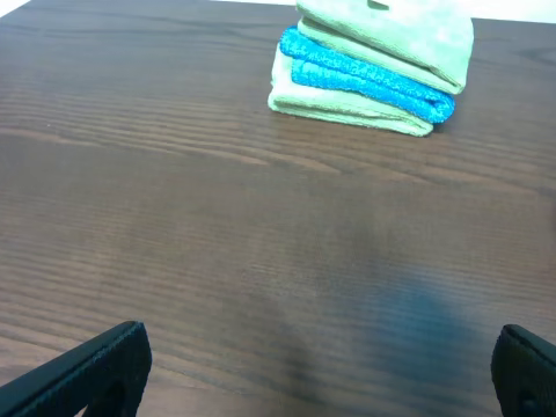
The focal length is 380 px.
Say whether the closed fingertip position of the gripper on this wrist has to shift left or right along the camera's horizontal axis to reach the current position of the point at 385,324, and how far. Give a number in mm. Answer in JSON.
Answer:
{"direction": "right", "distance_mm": 56}

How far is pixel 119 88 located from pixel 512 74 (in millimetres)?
438

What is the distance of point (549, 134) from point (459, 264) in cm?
18.8

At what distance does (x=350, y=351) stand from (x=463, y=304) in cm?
8.0

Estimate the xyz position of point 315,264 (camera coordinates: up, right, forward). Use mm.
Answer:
(-38, 26, 257)

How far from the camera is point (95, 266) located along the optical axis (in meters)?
0.27

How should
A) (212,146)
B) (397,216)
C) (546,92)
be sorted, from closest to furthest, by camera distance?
(397,216), (212,146), (546,92)

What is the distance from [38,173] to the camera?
1.126 feet

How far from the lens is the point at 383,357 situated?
0.690ft

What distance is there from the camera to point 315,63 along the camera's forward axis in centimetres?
31.8

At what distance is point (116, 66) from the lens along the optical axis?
46.3 cm

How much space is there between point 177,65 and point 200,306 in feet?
1.05

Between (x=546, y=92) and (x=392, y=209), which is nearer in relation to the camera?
(x=392, y=209)

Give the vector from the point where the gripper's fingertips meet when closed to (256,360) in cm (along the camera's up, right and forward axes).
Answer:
(-5.3, -2.1, 12.2)

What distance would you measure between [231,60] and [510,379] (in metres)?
0.45

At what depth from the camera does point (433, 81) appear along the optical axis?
294mm

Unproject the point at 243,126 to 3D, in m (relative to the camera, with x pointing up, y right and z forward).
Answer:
(0.078, -0.032, 0.366)

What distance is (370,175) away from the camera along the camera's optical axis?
0.31 m

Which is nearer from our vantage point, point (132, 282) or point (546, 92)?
point (132, 282)

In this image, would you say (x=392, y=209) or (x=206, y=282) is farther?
(x=392, y=209)

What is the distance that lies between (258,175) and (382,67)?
5.41 inches

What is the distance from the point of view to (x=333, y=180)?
1.012ft

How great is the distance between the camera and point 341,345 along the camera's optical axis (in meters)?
0.22

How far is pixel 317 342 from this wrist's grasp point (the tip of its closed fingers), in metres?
0.13

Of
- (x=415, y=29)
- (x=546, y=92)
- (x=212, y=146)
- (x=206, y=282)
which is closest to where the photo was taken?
(x=206, y=282)

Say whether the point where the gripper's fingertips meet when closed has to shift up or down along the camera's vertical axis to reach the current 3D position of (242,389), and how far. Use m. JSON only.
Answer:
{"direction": "down", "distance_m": 0.065}

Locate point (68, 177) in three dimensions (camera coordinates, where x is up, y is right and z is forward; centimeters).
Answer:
(2.6, -17.5, 33.6)
